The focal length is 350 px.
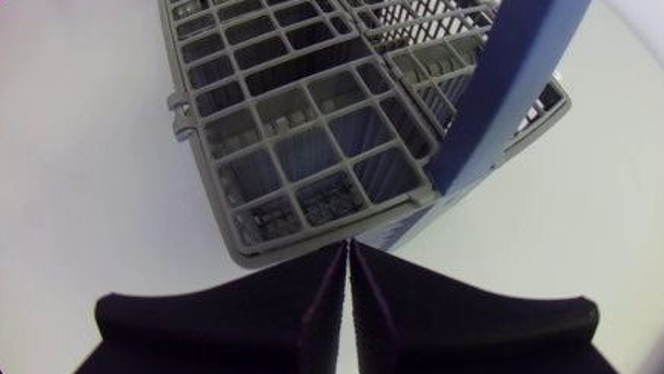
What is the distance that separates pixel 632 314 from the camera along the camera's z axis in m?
0.198

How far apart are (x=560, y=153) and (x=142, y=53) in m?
0.386

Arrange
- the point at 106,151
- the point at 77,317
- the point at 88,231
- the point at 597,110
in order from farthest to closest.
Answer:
the point at 597,110 > the point at 106,151 > the point at 88,231 > the point at 77,317

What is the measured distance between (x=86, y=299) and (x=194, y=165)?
0.129 m

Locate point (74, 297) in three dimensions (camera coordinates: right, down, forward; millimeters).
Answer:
(-184, 83, 191)

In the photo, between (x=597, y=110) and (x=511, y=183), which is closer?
(x=511, y=183)

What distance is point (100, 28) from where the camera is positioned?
0.287 meters

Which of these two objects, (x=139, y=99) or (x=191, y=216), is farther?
(x=139, y=99)

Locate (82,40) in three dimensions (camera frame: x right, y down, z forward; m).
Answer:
(-0.272, -0.148, 0.281)

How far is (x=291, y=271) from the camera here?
74mm

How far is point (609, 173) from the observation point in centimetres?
24.8

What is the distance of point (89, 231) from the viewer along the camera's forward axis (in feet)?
0.692

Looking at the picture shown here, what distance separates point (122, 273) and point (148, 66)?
17.7 cm

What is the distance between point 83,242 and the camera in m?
0.207

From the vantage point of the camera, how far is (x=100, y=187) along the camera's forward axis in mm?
224

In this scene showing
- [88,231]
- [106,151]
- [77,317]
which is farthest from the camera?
[106,151]

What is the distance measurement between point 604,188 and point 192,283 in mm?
336

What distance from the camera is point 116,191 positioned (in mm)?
224

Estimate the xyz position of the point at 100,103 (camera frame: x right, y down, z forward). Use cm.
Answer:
(-20.4, -6.7, 25.1)

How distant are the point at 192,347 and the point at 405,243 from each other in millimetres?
183

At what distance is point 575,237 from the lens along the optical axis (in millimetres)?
225

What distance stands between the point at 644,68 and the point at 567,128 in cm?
24.4

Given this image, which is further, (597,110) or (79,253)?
(597,110)
